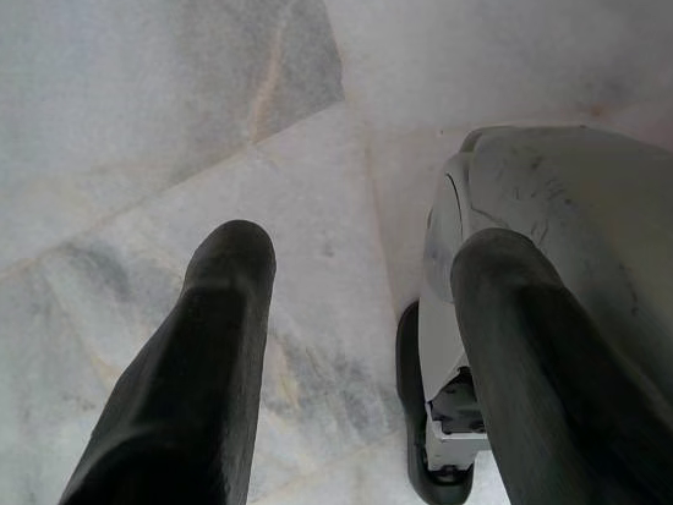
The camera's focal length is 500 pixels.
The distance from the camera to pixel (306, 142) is 21 in.
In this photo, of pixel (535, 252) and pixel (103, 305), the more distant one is pixel (103, 305).
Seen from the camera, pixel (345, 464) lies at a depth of 21 in.
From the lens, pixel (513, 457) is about 3 in away.
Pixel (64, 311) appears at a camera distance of 21 in.
